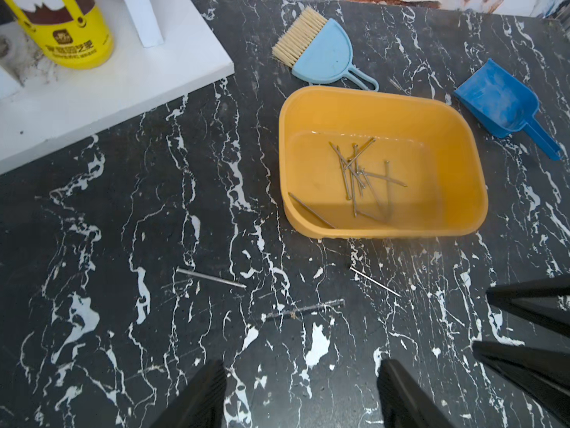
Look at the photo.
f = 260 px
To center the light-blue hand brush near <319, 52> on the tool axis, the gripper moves 2.3 centimeters right and 13.1 centimeters up.
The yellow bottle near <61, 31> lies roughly 36.1 centimeters from the fingertips.
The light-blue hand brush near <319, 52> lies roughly 40.7 centimeters from the fingertips.
